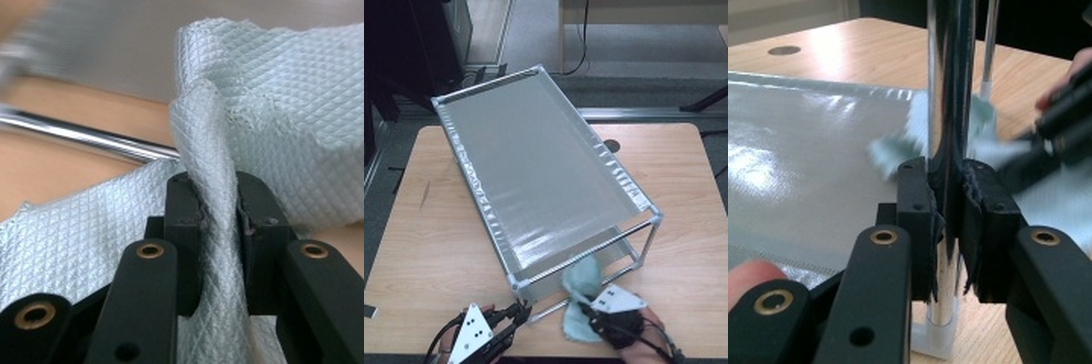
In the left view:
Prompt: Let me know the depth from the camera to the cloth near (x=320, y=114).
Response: The camera is 0.13 metres from the cloth near (x=320, y=114).

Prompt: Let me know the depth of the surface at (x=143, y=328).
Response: The camera is 0.05 metres from the surface at (x=143, y=328).

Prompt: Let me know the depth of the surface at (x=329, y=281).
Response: The camera is 0.06 metres from the surface at (x=329, y=281).

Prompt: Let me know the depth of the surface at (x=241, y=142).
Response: The camera is 0.12 metres from the surface at (x=241, y=142).

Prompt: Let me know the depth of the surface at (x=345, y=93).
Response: The camera is 0.13 metres from the surface at (x=345, y=93).

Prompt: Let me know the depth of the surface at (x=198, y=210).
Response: The camera is 0.09 metres from the surface at (x=198, y=210).

